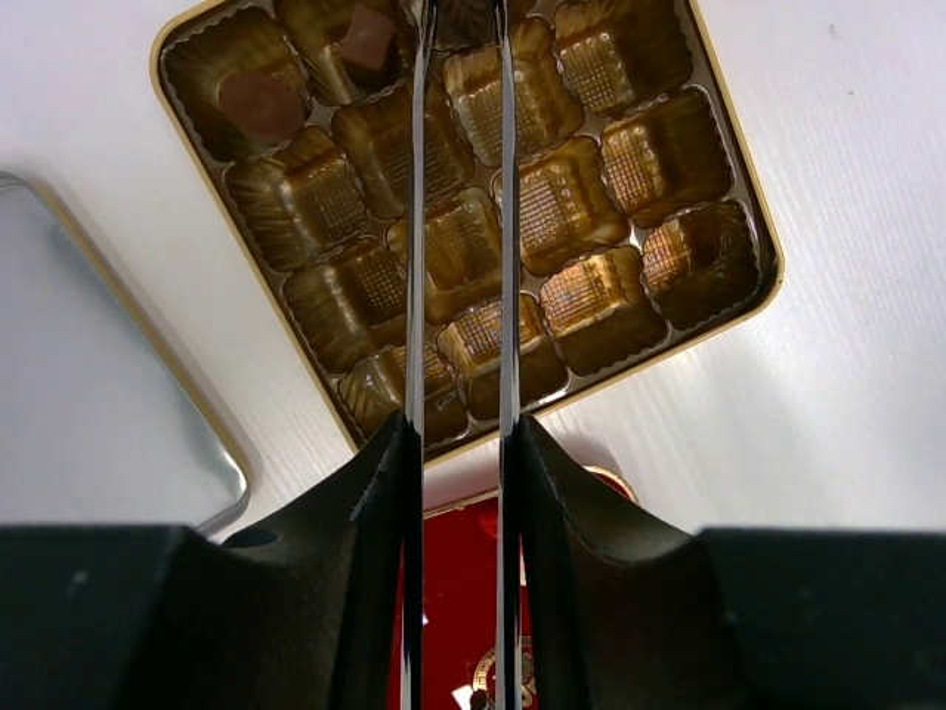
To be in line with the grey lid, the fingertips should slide 17.3 cm left.
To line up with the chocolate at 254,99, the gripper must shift left.
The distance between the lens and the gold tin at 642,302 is 25.0 cm.
